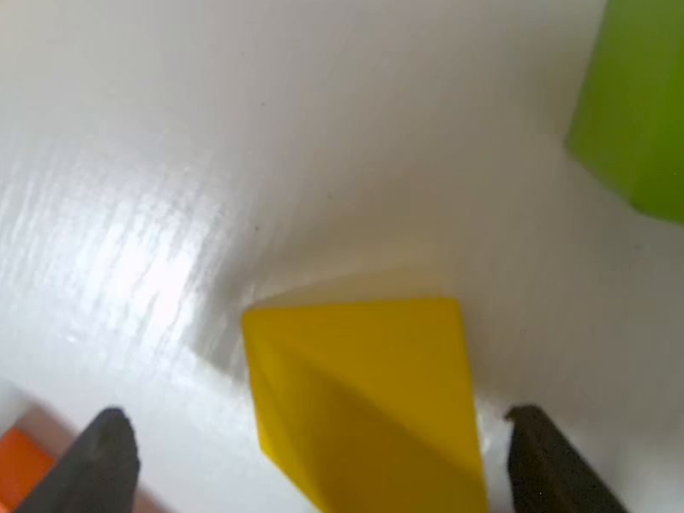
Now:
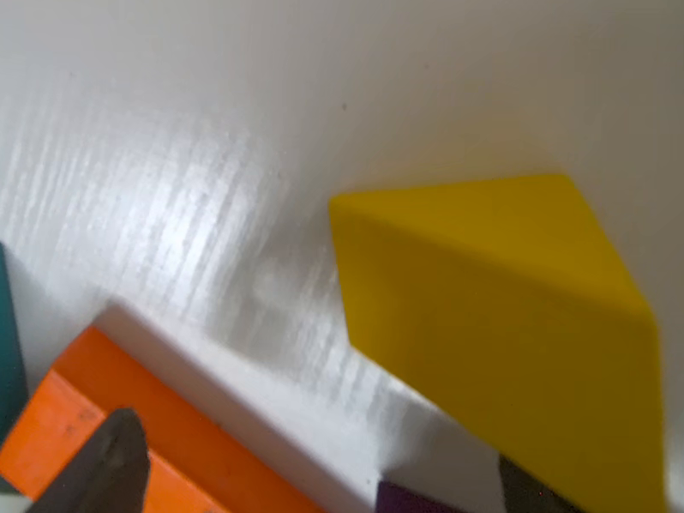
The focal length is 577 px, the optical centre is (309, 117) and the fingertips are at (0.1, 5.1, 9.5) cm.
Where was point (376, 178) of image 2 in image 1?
[287, 292]
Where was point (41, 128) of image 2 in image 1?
out of view
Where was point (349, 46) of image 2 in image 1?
[261, 173]
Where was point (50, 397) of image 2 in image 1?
out of view
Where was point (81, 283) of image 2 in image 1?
[6, 385]
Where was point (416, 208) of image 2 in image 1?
[316, 327]
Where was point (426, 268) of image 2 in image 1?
[319, 390]
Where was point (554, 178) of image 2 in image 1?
[443, 302]
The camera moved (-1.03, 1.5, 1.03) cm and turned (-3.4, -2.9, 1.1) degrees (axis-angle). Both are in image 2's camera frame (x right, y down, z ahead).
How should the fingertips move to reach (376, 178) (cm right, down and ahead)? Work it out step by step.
Same point in image 1: (287, 292)
Lens distortion: small, but non-square pixels can throw off triangulation
Depth by eye: about 10.3 cm
Right of the camera = (x - centre x) * depth / focal length = (376 - 309) * 10.3 / 577 = 1.2 cm
Down from the camera = (y - centre y) * depth / focal length = (178 - 117) * 10.3 / 577 = 1.1 cm
From the fingertips = (right, down, depth) - fingertips = (1.2, 1.1, 10.3) - (0.1, 5.1, 9.5) = (1.1, -4.0, 0.8) cm
Between the fingers? no
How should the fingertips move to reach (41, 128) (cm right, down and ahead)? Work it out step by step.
Same point in image 1: out of view, so can't triangulate
Depth by eye: about 11.1 cm
Right of the camera = (x - centre x) * depth / focal length = (41 - 309) * 11.1 / 577 = -5.2 cm
Down from the camera = (y - centre y) * depth / focal length = (128 - 117) * 11.1 / 577 = 0.2 cm
From the fingertips = (right, down, depth) - fingertips = (-5.2, 0.2, 11.1) - (0.1, 5.1, 9.5) = (-5.3, -4.9, 1.6) cm
Between the fingers? no
